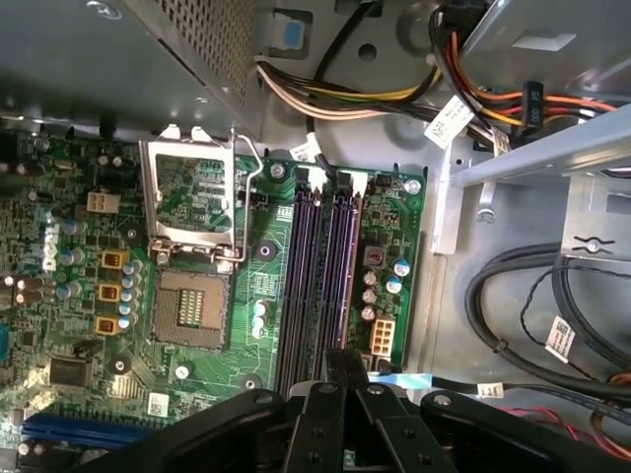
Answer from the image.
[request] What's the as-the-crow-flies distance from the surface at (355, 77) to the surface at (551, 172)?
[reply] 0.112 meters
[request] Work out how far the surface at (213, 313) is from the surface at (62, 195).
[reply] 0.108 meters
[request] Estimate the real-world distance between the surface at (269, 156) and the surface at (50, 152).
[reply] 0.122 meters
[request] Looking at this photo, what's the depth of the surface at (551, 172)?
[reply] 0.160 meters
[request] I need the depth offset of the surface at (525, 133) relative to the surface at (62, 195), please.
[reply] -0.035 meters
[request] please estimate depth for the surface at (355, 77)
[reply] 0.214 meters
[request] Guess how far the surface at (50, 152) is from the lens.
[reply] 0.214 meters
